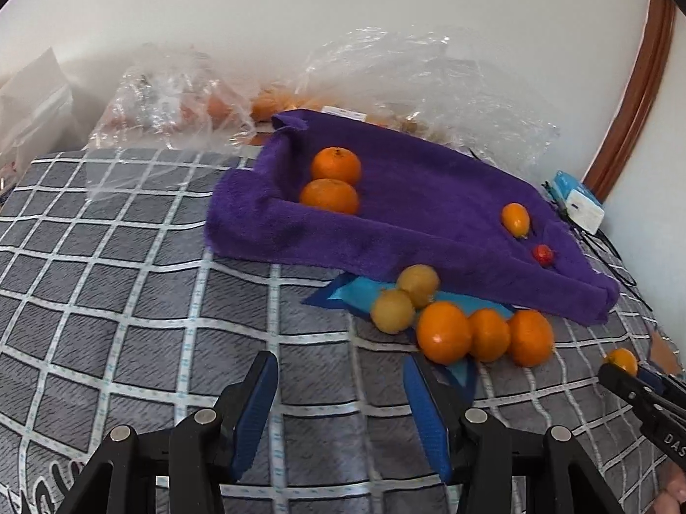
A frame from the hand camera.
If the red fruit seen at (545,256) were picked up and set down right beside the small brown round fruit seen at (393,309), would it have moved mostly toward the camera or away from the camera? toward the camera
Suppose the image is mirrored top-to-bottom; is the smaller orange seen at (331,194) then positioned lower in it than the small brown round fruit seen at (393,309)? yes
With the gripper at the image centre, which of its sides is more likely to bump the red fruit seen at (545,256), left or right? right
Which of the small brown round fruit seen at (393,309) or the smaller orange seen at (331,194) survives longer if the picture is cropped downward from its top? the small brown round fruit
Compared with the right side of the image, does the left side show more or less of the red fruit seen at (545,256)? less
